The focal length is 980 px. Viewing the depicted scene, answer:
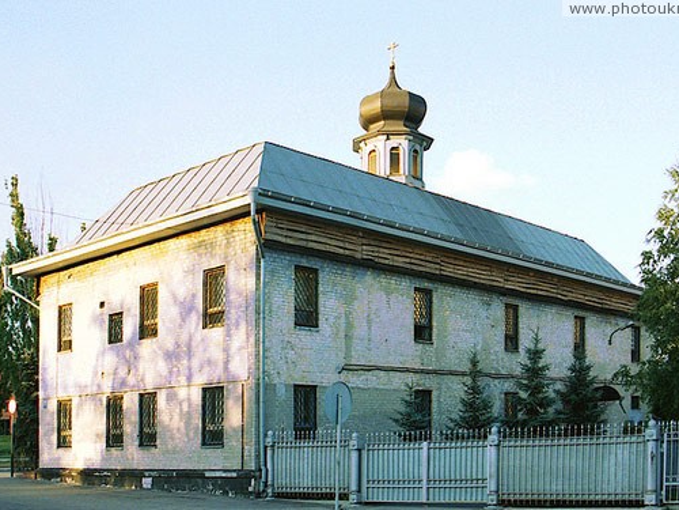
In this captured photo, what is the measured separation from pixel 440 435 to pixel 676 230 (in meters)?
8.32

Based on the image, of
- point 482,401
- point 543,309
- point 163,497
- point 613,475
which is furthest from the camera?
point 543,309

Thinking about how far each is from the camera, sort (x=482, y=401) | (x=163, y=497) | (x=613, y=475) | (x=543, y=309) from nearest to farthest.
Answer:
1. (x=613, y=475)
2. (x=163, y=497)
3. (x=482, y=401)
4. (x=543, y=309)

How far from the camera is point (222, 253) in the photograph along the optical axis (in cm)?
2438

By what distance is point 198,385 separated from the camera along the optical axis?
2458 cm

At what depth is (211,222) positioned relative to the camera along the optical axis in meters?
24.6

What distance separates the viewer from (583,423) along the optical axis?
2929cm

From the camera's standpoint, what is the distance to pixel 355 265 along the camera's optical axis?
83.7ft

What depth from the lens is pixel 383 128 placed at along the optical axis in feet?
131

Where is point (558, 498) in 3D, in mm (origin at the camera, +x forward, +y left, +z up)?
(18622, -4160, -4610)

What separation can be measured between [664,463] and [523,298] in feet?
47.7

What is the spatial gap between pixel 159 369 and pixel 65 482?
5914mm

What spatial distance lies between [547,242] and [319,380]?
1517 cm

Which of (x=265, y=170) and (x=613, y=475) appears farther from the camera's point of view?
(x=265, y=170)

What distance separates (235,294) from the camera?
2375cm

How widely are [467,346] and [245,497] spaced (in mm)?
9097

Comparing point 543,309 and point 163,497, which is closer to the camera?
point 163,497

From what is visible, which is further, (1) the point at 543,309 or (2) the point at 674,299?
(1) the point at 543,309

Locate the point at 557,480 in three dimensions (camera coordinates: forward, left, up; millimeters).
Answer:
(18653, -4141, -4283)

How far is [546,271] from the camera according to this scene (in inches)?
1269

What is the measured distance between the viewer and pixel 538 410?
28041mm

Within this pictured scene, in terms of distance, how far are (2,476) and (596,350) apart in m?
20.9

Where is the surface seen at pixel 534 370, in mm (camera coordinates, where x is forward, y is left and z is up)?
(28276, -5611, -3323)
